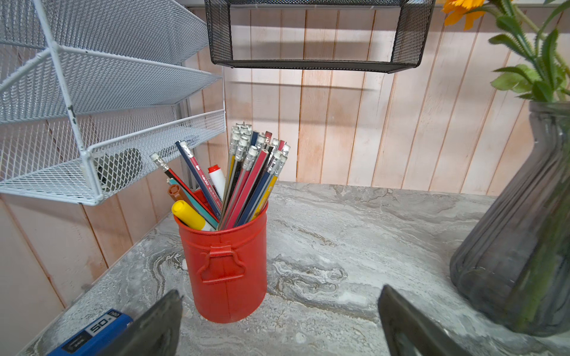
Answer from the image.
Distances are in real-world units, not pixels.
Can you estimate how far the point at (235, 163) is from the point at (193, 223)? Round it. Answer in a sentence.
The straight-line distance between the point at (193, 223) and the point at (235, 163) is 0.07 m.

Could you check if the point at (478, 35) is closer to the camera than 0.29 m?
No

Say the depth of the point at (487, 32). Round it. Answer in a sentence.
The depth of the point at (487, 32) is 0.38 m.

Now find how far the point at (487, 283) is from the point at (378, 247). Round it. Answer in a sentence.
Between the point at (378, 247) and the point at (487, 283), the distance is 0.12 m.

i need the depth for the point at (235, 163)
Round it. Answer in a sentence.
From where the picture was taken, the point at (235, 163) is about 0.17 m away.

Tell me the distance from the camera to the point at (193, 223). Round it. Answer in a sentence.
In camera coordinates, the point at (193, 223) has a depth of 0.19 m.

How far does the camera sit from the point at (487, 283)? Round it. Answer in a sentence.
The camera sees the point at (487, 283) at a depth of 0.22 m.

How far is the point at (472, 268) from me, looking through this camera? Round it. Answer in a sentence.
From the viewpoint of this photo, the point at (472, 268) is 0.24 m away.

